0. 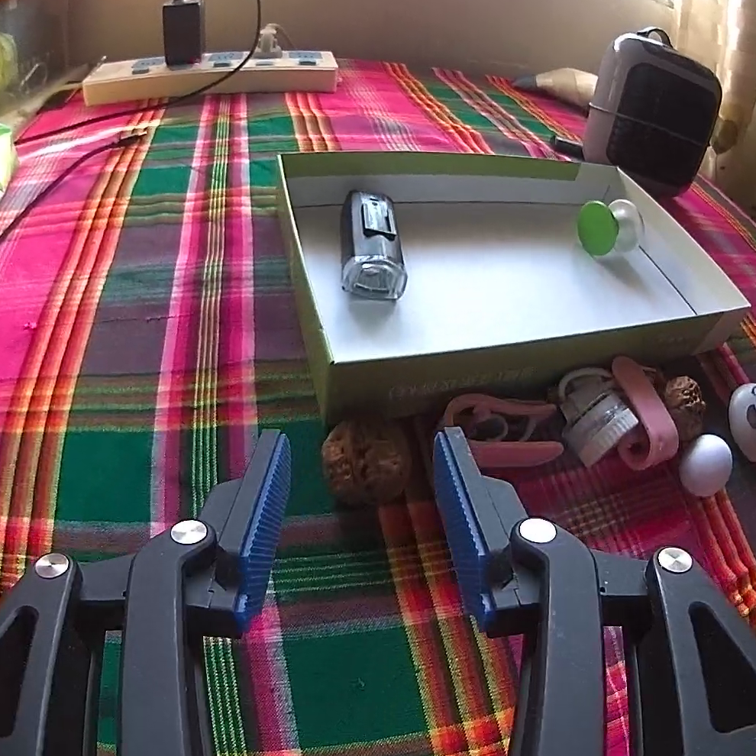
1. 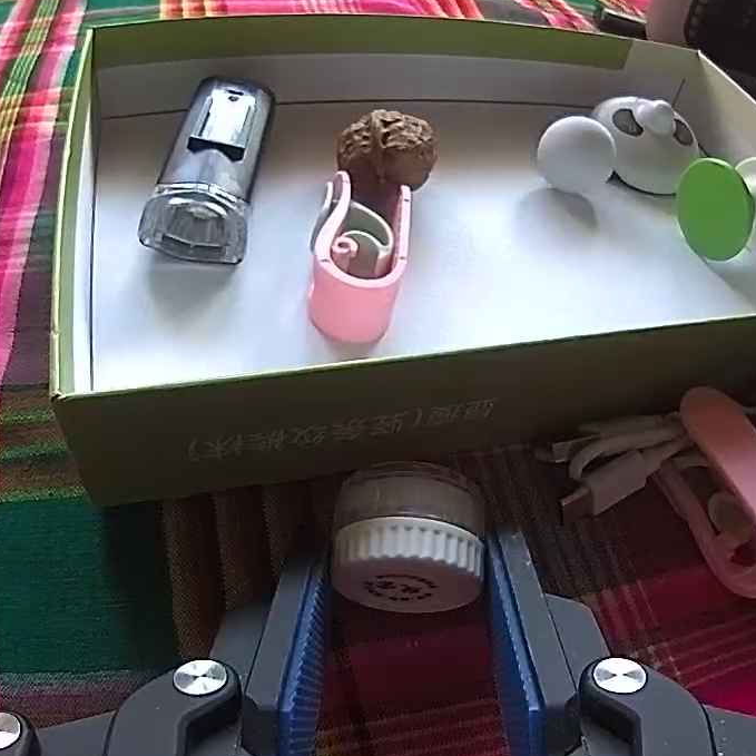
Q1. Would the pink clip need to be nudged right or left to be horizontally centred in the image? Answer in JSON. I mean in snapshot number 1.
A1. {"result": "left"}

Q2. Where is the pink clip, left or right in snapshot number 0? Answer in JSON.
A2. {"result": "right"}

